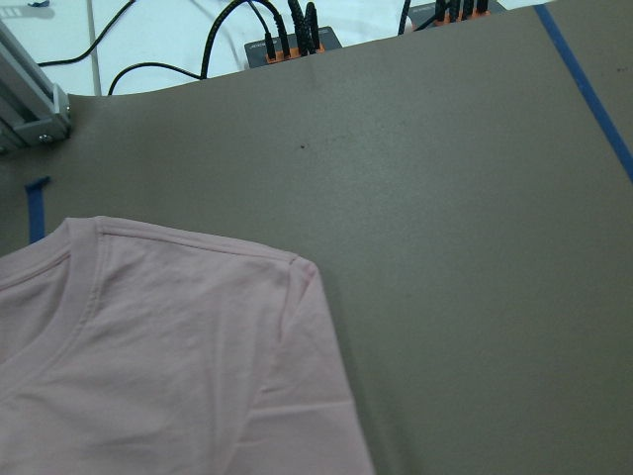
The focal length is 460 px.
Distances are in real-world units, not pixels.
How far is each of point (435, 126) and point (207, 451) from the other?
259 millimetres

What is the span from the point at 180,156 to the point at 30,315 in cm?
14.0

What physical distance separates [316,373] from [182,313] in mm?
91

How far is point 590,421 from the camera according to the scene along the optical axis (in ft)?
0.84

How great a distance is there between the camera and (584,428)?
25.5cm

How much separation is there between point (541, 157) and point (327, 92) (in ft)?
0.52

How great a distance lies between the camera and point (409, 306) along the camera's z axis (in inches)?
11.14

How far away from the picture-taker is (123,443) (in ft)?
0.84

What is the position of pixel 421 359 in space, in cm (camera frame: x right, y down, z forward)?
(6.2, 7.3, 27.1)

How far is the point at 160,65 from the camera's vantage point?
0.49m

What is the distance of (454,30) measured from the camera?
0.36 metres

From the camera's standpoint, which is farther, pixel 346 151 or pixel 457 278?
pixel 346 151

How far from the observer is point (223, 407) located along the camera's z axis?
10.37 inches

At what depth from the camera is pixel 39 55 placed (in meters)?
0.50

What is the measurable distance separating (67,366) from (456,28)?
367mm

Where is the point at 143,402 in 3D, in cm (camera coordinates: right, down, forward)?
(-10.1, 9.6, 26.5)

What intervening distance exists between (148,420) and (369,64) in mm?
288

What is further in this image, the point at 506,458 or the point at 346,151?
the point at 346,151

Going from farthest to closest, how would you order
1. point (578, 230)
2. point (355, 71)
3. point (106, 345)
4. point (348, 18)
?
point (348, 18), point (355, 71), point (578, 230), point (106, 345)

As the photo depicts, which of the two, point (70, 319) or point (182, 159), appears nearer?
point (70, 319)

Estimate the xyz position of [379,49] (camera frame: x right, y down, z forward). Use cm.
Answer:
(4.8, -14.5, 35.7)

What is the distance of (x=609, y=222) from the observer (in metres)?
0.30

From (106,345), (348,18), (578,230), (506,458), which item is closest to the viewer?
(506,458)
